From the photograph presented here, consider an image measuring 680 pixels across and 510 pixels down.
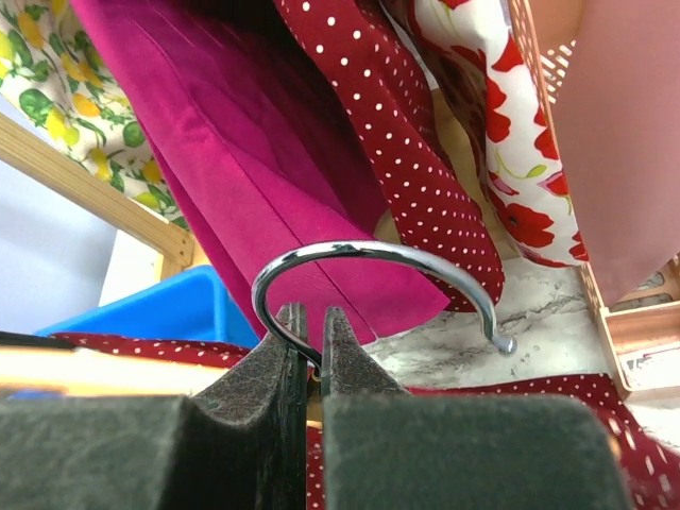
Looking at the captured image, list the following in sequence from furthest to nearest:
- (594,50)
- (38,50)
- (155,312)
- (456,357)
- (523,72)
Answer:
(155,312) > (456,357) > (594,50) > (38,50) > (523,72)

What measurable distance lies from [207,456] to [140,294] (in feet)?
2.045

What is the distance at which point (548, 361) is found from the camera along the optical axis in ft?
1.561

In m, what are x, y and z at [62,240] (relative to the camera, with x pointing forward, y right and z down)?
(0.836, -0.511, -0.026)

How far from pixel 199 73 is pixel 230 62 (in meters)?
0.035

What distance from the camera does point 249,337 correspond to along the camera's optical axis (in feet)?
1.920

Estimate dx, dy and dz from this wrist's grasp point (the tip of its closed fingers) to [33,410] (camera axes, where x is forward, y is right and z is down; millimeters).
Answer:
(-116, -16, -8)

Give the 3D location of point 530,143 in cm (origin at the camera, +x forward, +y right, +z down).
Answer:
(25.8, 10.7, -6.2)

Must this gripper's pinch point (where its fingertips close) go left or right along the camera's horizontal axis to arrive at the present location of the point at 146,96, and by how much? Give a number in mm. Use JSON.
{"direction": "left", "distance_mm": 97}

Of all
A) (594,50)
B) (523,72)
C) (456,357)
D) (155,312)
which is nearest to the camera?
(523,72)

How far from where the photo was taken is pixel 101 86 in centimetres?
34.3

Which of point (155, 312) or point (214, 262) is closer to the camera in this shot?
point (214, 262)

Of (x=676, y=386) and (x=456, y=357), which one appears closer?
(x=676, y=386)

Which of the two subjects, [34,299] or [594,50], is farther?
[34,299]

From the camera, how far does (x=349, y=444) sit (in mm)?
32

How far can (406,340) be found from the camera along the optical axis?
1.814 ft

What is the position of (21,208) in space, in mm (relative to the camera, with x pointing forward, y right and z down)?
(779, -548, -79)

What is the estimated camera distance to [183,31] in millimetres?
271

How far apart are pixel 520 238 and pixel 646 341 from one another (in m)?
0.190

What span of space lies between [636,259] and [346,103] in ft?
1.008

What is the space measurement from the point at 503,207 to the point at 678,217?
4.96 inches

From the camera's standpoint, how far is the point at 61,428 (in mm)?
32

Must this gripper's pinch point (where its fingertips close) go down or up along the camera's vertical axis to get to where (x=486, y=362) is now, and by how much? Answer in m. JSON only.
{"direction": "down", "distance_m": 0.098}

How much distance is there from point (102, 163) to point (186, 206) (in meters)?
0.074

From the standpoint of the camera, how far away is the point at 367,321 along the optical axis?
33.0 centimetres

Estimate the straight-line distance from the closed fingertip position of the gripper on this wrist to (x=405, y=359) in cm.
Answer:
41.7

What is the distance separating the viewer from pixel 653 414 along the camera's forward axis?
420 millimetres
